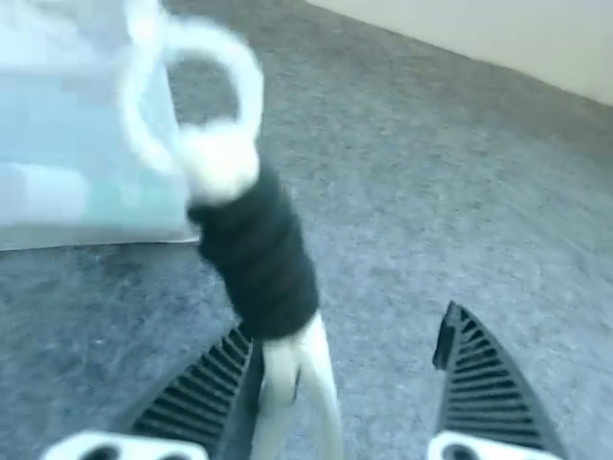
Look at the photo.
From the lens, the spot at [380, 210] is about 310 millimeters away.
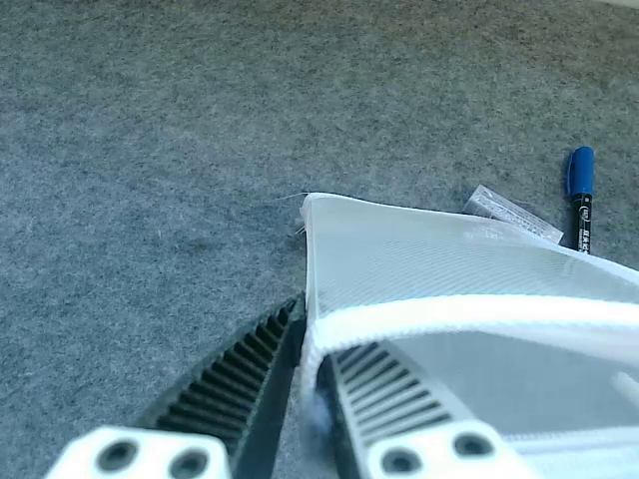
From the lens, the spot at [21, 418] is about 246 millimeters away.
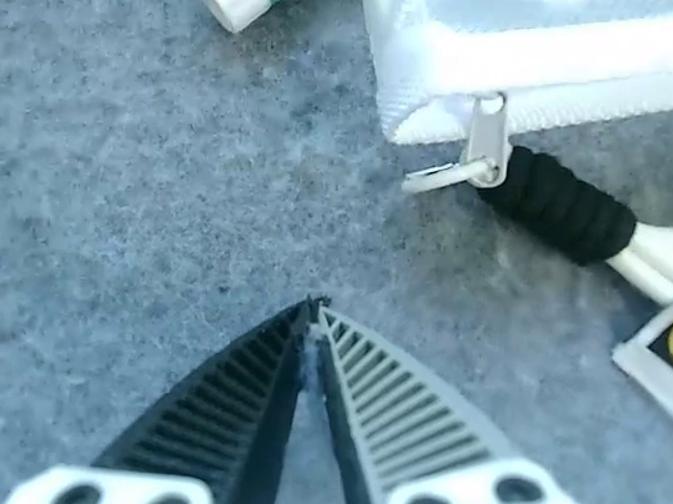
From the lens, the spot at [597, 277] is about 134 millimeters away.
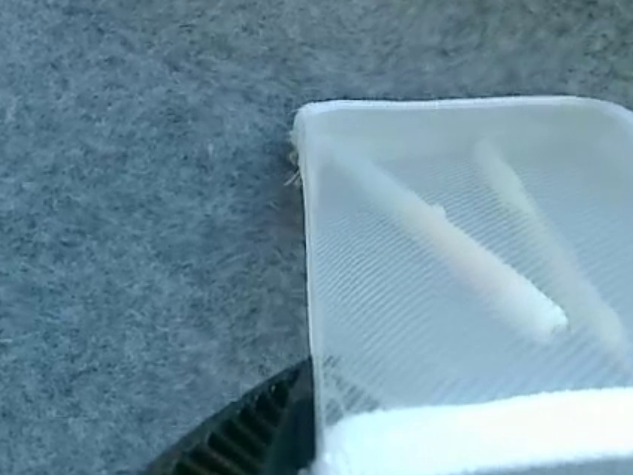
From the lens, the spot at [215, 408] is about 251 millimeters away.
